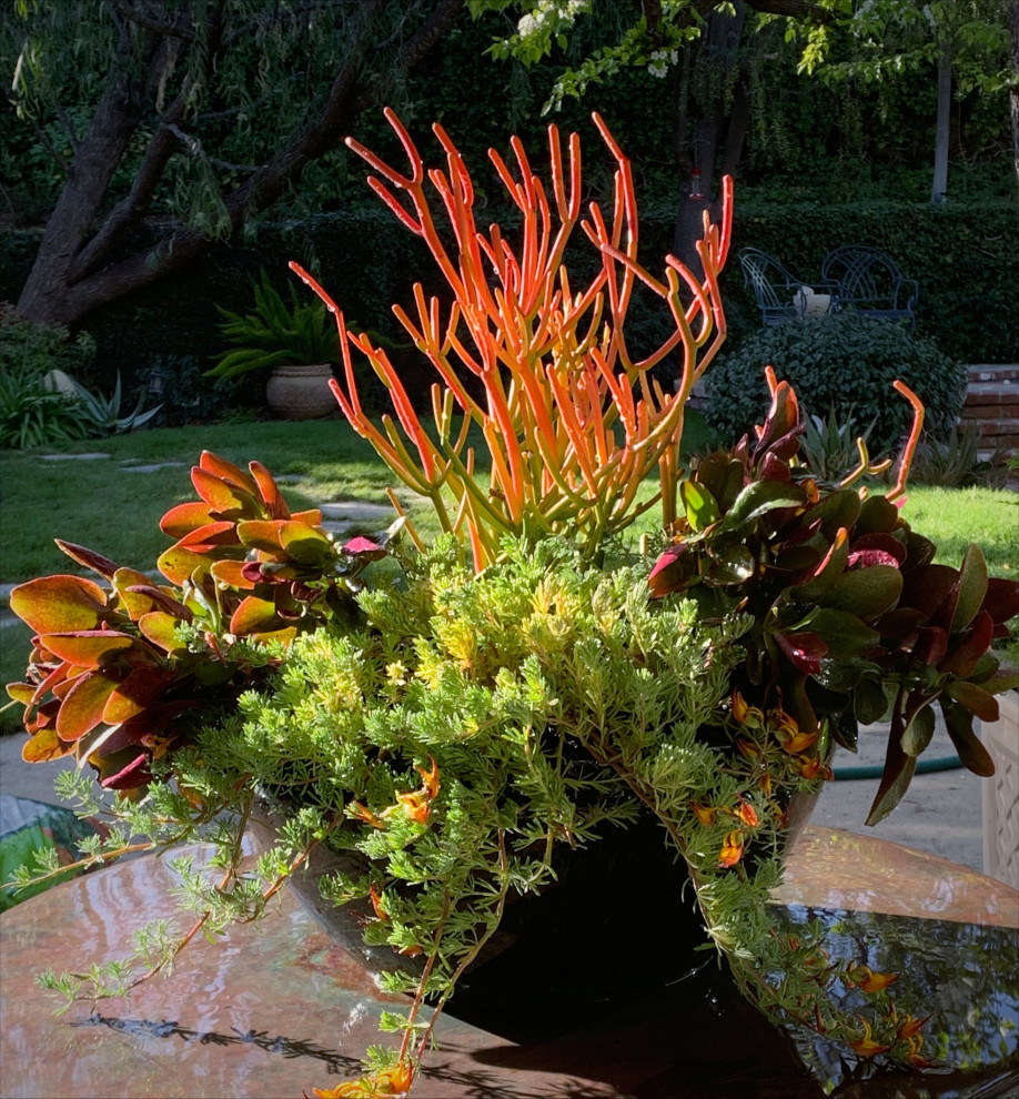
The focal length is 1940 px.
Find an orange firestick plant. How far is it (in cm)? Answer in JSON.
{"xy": [537, 355], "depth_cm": 163.3}
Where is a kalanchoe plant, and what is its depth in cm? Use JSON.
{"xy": [141, 641], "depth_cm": 160.5}
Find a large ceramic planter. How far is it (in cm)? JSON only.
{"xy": [548, 931], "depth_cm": 161.1}
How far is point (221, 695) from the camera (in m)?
1.623
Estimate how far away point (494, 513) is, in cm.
165.1
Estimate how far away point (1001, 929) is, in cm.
171.2
